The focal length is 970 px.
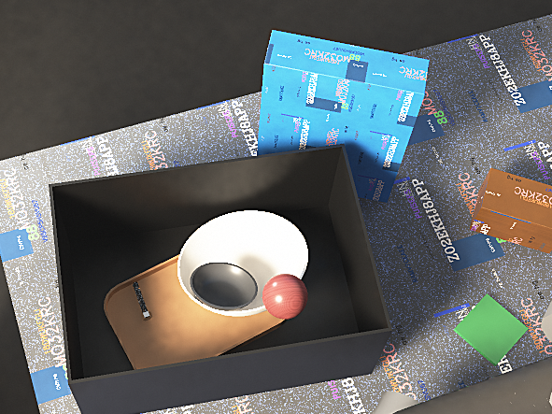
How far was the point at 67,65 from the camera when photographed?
8.096ft

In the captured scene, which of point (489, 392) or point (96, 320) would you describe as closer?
point (489, 392)

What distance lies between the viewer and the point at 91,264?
1.340 metres

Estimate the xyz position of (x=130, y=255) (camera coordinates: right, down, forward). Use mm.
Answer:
(-203, 68, 1350)

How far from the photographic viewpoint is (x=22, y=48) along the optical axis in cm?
248.5

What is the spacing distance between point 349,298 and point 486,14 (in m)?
1.512

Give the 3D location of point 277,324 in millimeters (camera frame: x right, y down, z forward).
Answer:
(3, 158, 1301)

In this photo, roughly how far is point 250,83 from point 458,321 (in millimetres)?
1274

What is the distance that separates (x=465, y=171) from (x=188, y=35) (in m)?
1.266

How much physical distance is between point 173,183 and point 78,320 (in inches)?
9.04

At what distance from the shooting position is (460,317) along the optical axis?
4.395 ft

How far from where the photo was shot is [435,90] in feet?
4.957

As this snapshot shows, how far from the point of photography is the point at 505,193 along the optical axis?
1351 millimetres

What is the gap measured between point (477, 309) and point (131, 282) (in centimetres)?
47.9

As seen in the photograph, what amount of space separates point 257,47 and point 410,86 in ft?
4.612

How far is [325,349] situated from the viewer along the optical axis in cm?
116.1

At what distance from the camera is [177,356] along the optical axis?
1.284 metres

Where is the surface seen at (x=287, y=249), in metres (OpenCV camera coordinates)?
(0.015, 0.058, 1.324)

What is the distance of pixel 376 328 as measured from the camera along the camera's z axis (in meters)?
1.206
